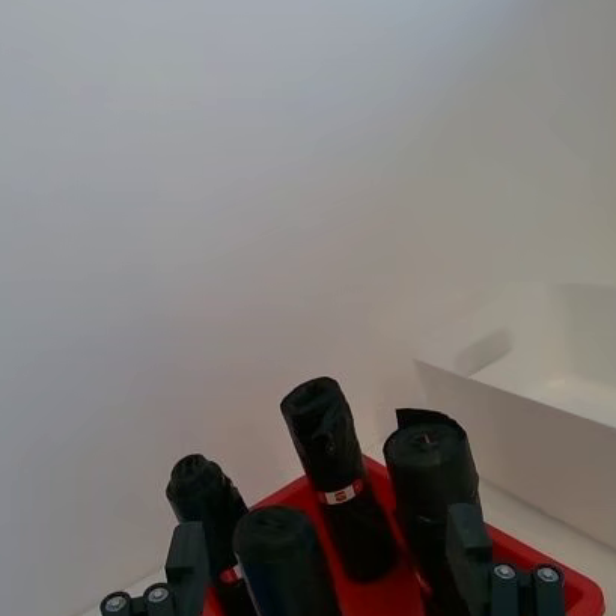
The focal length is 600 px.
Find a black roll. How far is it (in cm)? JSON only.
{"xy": [318, 414], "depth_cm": 39.3}
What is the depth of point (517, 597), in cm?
15.5
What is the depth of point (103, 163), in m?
0.462
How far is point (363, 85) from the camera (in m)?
0.557
